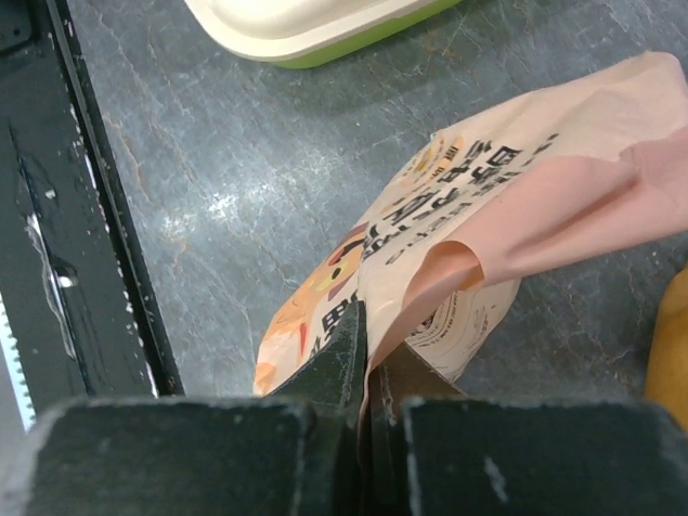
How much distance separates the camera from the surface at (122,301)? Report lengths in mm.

426

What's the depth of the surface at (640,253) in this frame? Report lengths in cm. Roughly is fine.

36

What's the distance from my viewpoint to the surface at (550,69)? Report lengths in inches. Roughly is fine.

15

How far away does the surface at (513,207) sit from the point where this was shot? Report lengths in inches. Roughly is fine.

4

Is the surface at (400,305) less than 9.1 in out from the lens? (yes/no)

Yes

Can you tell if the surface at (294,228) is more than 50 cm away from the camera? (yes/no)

No

